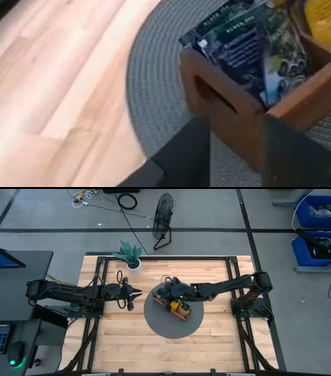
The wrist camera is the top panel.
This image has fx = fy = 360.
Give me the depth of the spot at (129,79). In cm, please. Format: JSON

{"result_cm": 31.5}

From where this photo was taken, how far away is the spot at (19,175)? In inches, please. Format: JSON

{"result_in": 10.8}

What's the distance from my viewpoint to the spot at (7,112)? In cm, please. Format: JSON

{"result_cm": 31.8}

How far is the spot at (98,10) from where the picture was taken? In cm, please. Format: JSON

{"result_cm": 39.1}

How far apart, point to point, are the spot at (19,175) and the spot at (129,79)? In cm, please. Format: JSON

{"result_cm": 11.0}

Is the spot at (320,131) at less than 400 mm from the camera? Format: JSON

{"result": true}

